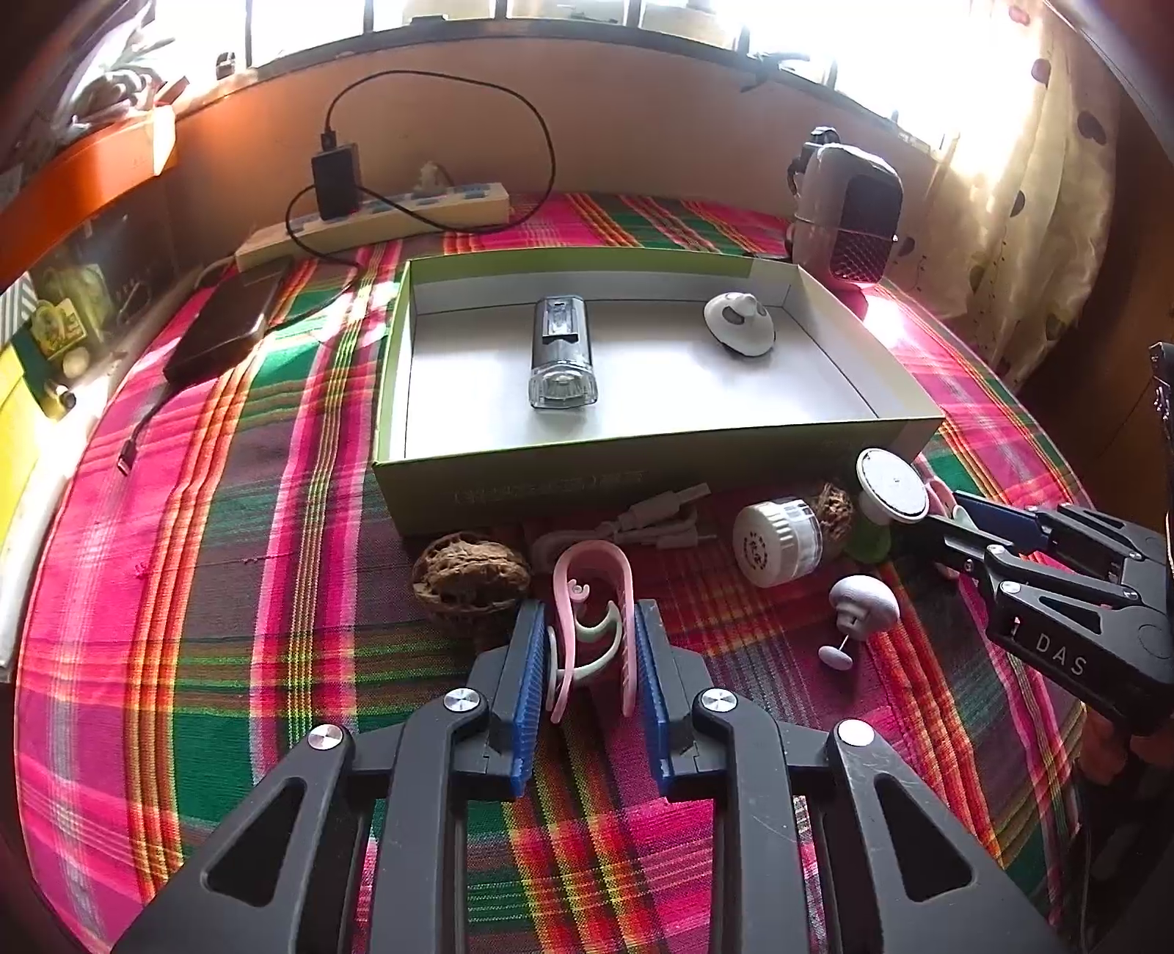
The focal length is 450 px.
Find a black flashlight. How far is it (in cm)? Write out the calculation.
Position in the image: (560, 351)
Opposite edges: (532, 352), (591, 352)
Size in pixels = 591 − 532 = 59 px
Real size ≈ 2.4 cm
Distance from the camera = focal length × real size ÷ size in pixels = 450 × 2.4 ÷ 59 = 18.3 cm
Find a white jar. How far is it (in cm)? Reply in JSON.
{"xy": [778, 544], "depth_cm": 12.3}
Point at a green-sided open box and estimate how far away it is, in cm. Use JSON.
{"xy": [639, 470], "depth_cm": 14.1}
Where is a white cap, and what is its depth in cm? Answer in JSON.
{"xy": [881, 507], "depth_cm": 12.9}
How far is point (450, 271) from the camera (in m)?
0.207
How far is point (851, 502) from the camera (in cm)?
14.4
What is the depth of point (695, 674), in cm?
8.7
